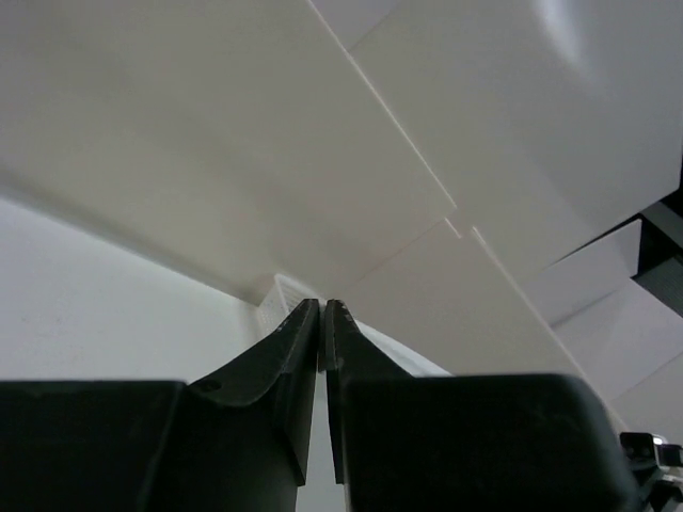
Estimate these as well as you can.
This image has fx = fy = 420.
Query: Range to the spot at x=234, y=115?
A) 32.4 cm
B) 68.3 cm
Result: B)
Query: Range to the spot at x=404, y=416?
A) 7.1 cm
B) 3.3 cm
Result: B)
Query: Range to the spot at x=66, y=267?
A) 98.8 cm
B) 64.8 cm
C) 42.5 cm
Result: B)
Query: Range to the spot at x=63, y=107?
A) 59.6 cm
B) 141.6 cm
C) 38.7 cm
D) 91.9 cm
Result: A)
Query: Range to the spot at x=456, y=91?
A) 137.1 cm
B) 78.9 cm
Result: B)
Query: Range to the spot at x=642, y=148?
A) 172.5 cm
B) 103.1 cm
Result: B)
